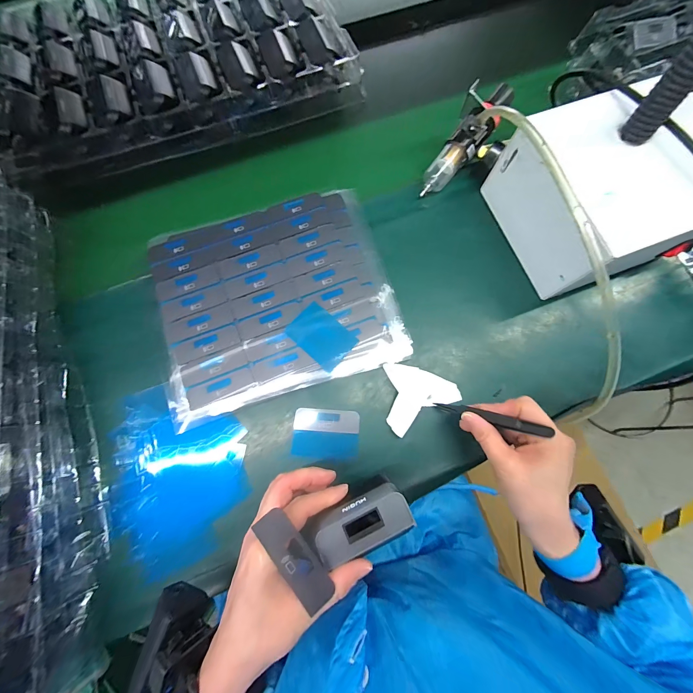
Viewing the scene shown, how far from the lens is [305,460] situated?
1.053ft

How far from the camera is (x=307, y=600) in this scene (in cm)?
19.8

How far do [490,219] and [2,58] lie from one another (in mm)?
694

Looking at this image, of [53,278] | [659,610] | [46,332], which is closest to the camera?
[659,610]

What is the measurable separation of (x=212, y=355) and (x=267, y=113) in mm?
359

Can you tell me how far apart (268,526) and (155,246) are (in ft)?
1.106

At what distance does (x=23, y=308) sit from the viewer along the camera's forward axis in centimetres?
29.0

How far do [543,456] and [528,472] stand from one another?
0.058ft

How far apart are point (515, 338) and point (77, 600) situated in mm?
513

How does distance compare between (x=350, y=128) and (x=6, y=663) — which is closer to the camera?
(x=6, y=663)

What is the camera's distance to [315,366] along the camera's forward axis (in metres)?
0.327

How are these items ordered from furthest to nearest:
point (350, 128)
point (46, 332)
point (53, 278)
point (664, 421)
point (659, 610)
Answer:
point (664, 421)
point (350, 128)
point (53, 278)
point (46, 332)
point (659, 610)

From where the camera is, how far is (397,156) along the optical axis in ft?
1.634

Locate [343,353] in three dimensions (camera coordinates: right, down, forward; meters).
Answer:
(-0.004, 0.008, 0.331)

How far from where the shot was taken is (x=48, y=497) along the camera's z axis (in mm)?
266

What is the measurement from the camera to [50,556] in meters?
0.262

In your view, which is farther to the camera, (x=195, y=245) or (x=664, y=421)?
(x=664, y=421)

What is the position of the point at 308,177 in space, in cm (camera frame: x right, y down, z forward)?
(-6.3, -27.7, 48.3)

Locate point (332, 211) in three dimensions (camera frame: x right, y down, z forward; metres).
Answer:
(-0.017, -0.169, 0.367)

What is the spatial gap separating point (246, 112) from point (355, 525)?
528mm

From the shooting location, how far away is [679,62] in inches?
9.80

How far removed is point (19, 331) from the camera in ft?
0.916

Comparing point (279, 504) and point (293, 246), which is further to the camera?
point (293, 246)
